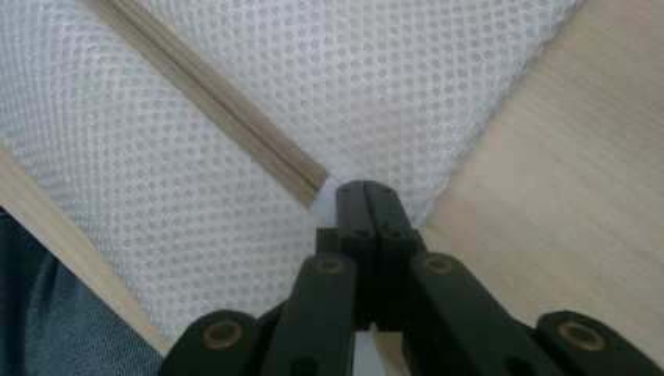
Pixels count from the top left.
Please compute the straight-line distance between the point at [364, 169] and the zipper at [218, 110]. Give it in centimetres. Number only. 5.5
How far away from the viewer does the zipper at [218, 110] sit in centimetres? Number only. 11.4
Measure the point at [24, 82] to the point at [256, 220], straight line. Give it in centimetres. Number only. 9.0
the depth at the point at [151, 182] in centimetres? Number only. 9.9
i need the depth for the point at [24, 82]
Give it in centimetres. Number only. 10.9
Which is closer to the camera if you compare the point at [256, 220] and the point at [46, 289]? point at [256, 220]
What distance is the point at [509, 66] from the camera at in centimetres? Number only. 10.5
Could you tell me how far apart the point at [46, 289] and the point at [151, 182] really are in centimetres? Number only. 14.1
